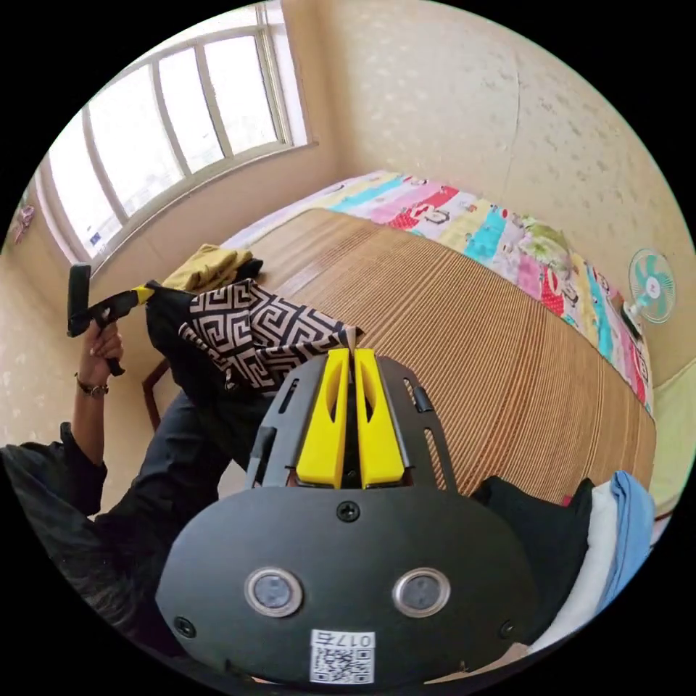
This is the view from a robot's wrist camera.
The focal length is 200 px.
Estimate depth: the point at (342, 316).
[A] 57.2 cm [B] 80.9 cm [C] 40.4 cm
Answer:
[A] 57.2 cm
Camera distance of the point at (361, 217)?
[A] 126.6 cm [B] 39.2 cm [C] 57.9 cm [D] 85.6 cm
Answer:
[D] 85.6 cm
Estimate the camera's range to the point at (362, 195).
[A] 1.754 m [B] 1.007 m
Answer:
[B] 1.007 m
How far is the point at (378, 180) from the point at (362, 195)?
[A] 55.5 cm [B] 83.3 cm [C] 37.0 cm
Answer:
[C] 37.0 cm
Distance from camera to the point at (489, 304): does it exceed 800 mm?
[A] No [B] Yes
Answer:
[A] No
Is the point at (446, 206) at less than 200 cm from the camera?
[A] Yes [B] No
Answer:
[A] Yes
